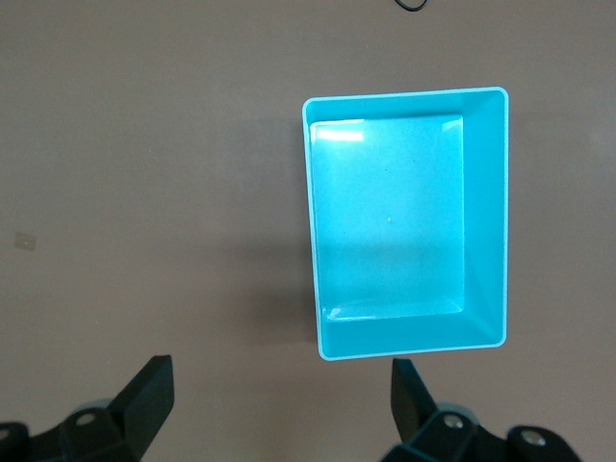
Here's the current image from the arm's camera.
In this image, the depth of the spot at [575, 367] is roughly 582 mm.
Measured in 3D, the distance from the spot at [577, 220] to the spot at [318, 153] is 403 mm.
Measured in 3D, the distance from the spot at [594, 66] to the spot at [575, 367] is 453 mm.
